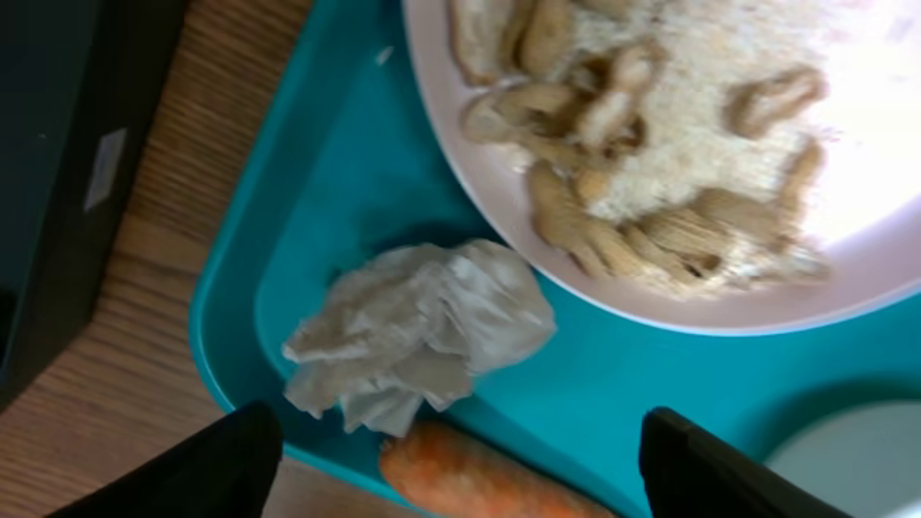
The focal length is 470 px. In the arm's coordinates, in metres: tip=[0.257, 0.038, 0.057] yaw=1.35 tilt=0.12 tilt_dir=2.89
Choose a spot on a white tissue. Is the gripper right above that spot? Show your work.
White tissue: at (433, 317)
Spot straight below the gripper: (458, 345)
Error right in the image ≈ -0.006 m
Error up in the image ≈ 0.010 m
Image right, in the arm's axes = (cos(yaw), sin(yaw)) = (cos(1.35), sin(1.35)) = (0.219, 0.976)
Image up, in the arm's axes = (-sin(yaw), cos(yaw)) = (-0.976, 0.219)
Move = error right × image right + error up × image up = -0.006 × (0.219, 0.976) + 0.010 × (-0.976, 0.219) = (-0.011, -0.004) m
Target = tip + move = (0.257, 0.038) + (-0.011, -0.004) = (0.246, 0.034) m
Distance to move = √((-0.011)² + (-0.004)²) = 0.012 m
Lined up (within 0.02 m)? 0.012 < 0.02, so yes
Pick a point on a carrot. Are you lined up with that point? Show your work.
Carrot: at (449, 474)
Spot straight below the gripper: (458, 345)
Error right in the image ≈ -0.002 m
Error up in the image ≈ -0.053 m
Image right, in the arm's axes = (cos(yaw), sin(yaw)) = (cos(1.35), sin(1.35)) = (0.219, 0.976)
Image up, in the arm's axes = (-sin(yaw), cos(yaw)) = (-0.976, 0.219)
Move = error right × image right + error up × image up = -0.002 × (0.219, 0.976) + (-0.053) × (-0.976, 0.219) = (0.051, -0.014) m
Target = tip + move = (0.257, 0.038) + (0.051, -0.014) = (0.308, 0.024) m
Distance to move = √(0.051² + (-0.014)²) = 0.053 m
Lined up (within 0.02 m)? 0.053 ≥ 0.02, so no
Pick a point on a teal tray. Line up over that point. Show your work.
Teal tray: at (350, 193)
Spot straight below the gripper: (458, 345)
Error right in the image ≈ -0.034 m
Error up in the image ≈ 0.034 m
Image right, in the arm's axes = (cos(yaw), sin(yaw)) = (cos(1.35), sin(1.35)) = (0.219, 0.976)
Image up, in the arm's axes = (-sin(yaw), cos(yaw)) = (-0.976, 0.219)
Move = error right × image right + error up × image up = -0.034 × (0.219, 0.976) + 0.034 × (-0.976, 0.219) = (-0.041, -0.026) m
Target = tip + move = (0.257, 0.038) + (-0.041, -0.026) = (0.216, 0.012) m
Distance to move = √((-0.041)² + (-0.026)²) = 0.049 m
Lined up before the move (within 0.02 m)? 0.049 ≥ 0.02, so no
